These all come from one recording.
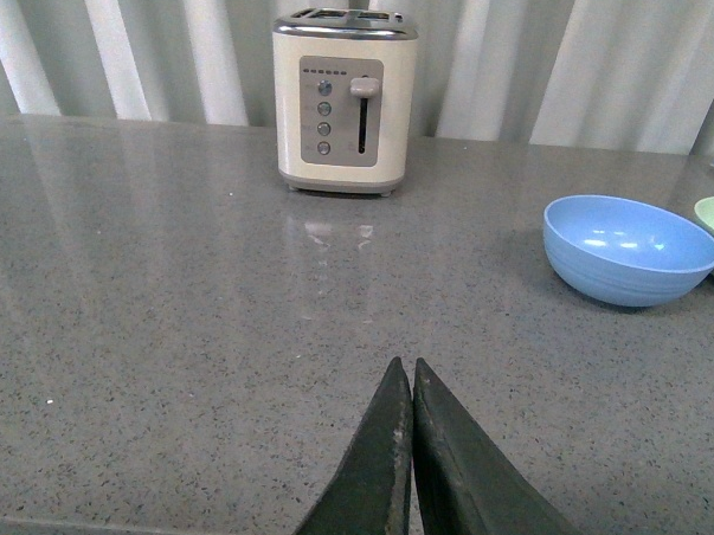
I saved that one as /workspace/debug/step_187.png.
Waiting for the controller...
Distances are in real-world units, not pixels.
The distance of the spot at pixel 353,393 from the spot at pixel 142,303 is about 7.4 inches.
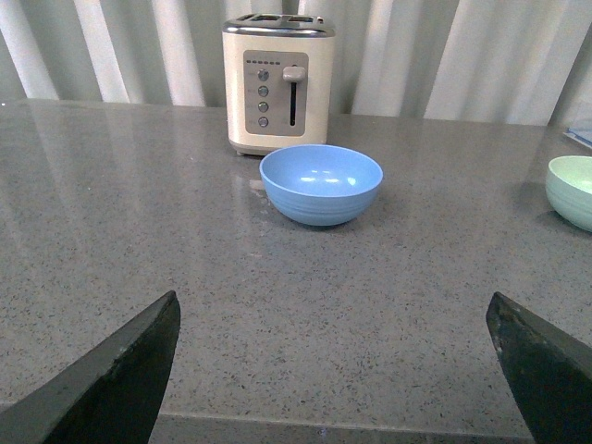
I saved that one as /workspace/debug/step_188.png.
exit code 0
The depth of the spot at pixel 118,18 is 28.3 inches.
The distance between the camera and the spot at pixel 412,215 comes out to 17.1 inches.
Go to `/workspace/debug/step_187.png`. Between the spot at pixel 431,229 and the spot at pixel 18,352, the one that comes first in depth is the spot at pixel 18,352.
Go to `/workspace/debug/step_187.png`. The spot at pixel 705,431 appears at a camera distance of 11.0 inches.
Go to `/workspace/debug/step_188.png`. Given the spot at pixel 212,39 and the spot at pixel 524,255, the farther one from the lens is the spot at pixel 212,39.
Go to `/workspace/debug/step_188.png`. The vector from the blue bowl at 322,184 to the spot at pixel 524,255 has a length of 9.3 inches.
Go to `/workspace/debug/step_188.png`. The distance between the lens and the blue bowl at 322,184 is 18.3 inches.
